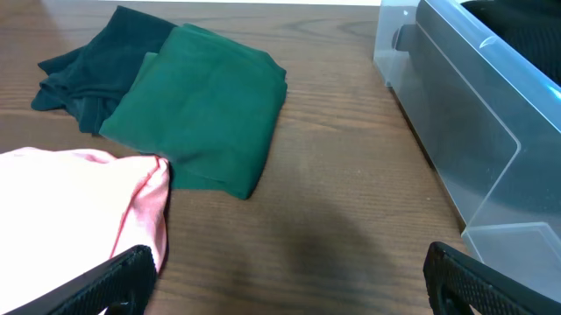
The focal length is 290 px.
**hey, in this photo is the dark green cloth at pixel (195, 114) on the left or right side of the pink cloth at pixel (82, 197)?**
right

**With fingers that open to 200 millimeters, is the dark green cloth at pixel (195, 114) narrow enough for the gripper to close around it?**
yep

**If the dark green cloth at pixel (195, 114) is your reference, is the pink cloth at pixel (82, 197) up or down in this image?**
down

